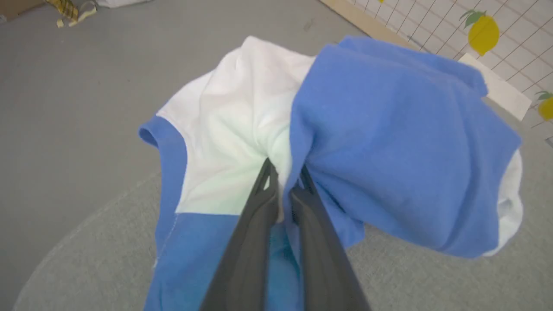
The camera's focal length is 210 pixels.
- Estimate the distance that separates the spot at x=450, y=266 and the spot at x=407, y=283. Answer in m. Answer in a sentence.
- The actual distance between the spot at x=450, y=266 and the spot at x=407, y=283 is close to 0.040 meters.
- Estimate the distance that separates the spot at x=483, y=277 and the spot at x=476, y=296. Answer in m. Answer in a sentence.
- The actual distance between the spot at x=483, y=277 and the spot at x=476, y=296 is close to 0.017 meters.
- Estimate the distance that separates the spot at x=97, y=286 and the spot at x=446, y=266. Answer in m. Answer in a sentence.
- The actual distance between the spot at x=97, y=286 and the spot at x=446, y=266 is close to 0.285 meters.
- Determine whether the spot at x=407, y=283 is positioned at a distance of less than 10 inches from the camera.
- yep
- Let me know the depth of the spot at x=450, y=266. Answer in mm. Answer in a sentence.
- The camera is separated from the spot at x=450, y=266 by 162 millimeters.
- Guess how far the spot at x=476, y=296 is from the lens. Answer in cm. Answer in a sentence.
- The depth of the spot at x=476, y=296 is 15.0 centimeters.
